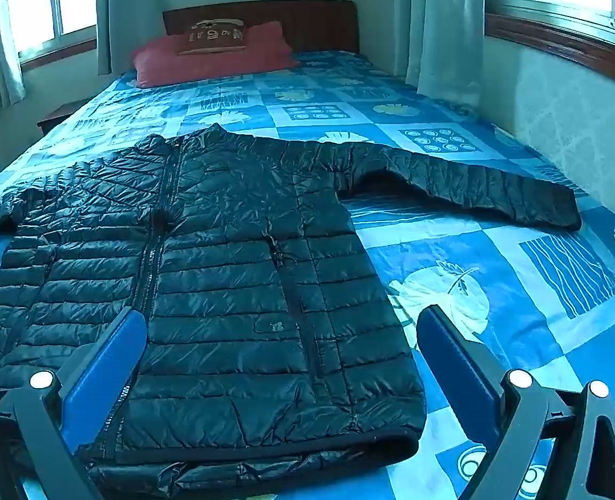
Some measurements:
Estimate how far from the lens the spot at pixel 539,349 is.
~10.9 in.

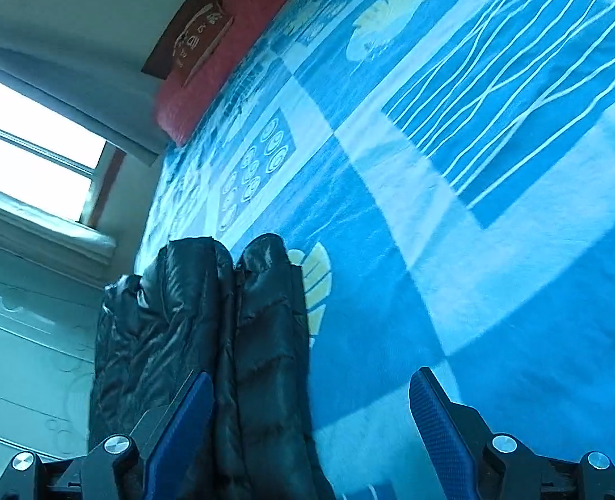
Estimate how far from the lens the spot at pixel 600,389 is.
~3.0 in.

